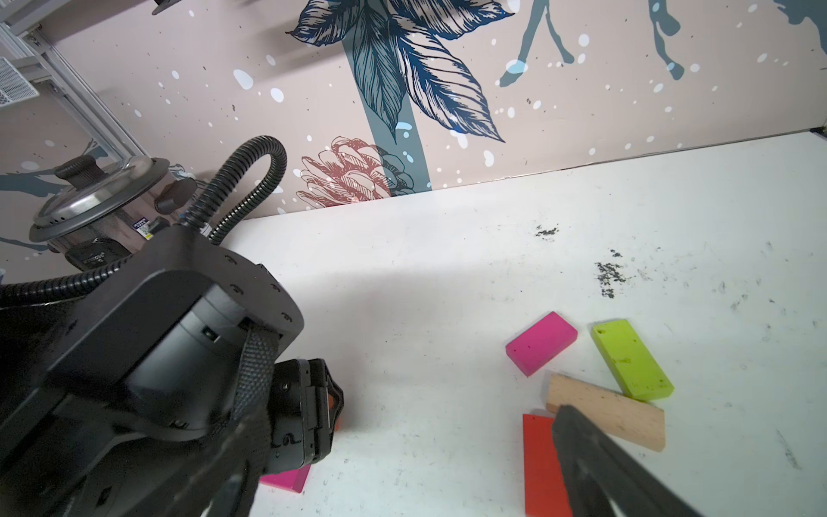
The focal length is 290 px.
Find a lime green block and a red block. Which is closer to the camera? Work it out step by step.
Lime green block: at (630, 359), depth: about 23.7 cm
Red block: at (545, 465), depth: about 20.7 cm
Compare the depths: 20.7 < 23.7
Closer to the camera: red block
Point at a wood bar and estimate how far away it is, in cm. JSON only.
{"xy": [614, 414], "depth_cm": 21.5}
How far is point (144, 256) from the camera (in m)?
0.111
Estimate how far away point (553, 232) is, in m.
0.381
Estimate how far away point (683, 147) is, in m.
0.447
